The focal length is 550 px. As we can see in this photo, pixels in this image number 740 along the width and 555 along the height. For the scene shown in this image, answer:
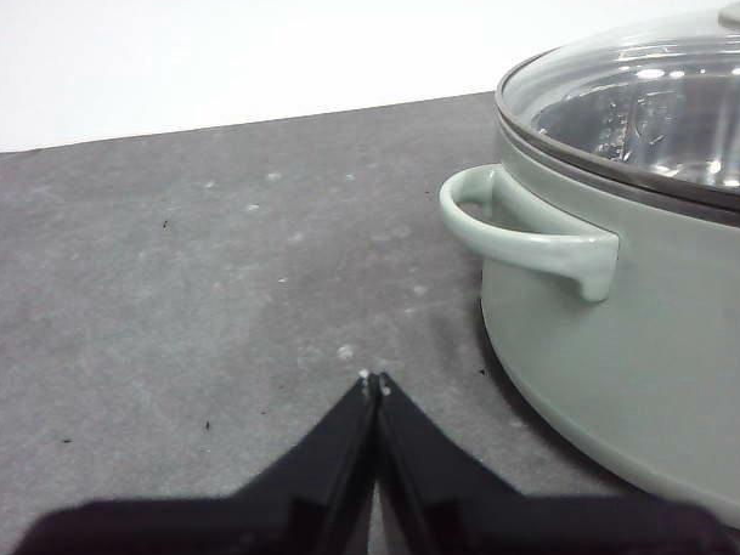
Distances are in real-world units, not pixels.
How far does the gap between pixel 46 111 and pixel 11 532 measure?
1.964 ft

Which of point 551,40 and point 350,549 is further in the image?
point 551,40

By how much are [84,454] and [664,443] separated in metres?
0.264

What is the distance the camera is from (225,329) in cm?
35.6

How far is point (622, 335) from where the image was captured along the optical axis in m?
0.190

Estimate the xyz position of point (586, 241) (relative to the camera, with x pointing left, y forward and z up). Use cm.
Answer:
(-6.9, 17.6, 1.2)

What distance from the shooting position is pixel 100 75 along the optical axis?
676 mm

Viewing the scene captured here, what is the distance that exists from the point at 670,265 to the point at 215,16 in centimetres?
63.7

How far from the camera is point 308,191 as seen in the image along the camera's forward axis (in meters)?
0.525

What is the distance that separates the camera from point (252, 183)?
55.6 cm

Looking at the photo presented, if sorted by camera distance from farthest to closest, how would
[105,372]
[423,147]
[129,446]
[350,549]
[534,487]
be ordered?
[423,147] > [105,372] > [129,446] > [534,487] > [350,549]

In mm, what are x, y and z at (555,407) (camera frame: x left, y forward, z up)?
(-79, 234, -55)

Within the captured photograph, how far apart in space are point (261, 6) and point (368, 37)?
0.131m

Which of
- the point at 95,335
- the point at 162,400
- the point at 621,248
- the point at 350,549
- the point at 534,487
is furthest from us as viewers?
the point at 95,335

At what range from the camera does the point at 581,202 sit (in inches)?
7.12

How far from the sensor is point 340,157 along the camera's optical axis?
0.594 metres

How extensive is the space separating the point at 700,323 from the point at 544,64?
0.561 feet

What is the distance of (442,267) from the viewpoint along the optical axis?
0.391 meters

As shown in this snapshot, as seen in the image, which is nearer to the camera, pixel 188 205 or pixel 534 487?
pixel 534 487

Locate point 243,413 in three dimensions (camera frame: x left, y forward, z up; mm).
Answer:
(67, 293, -72)

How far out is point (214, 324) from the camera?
36.2 centimetres

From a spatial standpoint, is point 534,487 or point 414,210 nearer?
point 534,487

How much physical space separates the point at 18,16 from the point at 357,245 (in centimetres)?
51.9
